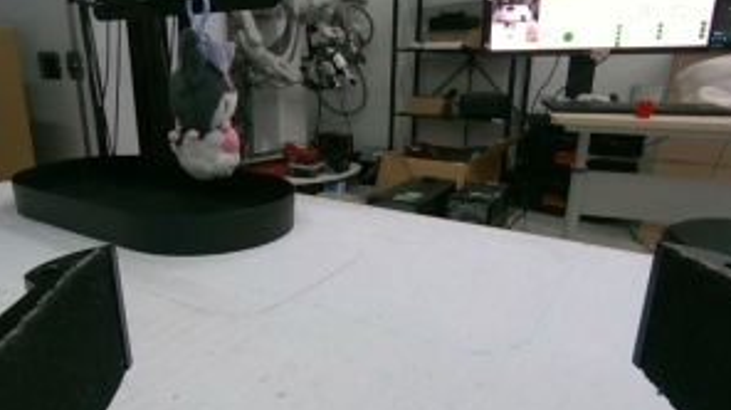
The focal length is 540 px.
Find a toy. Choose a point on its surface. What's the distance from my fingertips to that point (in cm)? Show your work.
Where the fingertips would meet: at (366, 275), depth: about 11.2 cm
Toy: at (206, 139), depth: about 47.1 cm
Forward = object depth - fingertip depth = 47.1 - 11.2 = 35.9 cm
Right of the fingertips: about -11.2 cm
Down from the fingertips: about -9.8 cm
Distance = sqrt(forward^2 + right^2 + down^2) = sqrt(35.9^2 + (-11.2)^2 + (-9.8)^2) = 38.9 cm
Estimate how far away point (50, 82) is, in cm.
211.2
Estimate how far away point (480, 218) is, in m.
1.744
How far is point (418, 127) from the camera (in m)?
3.362
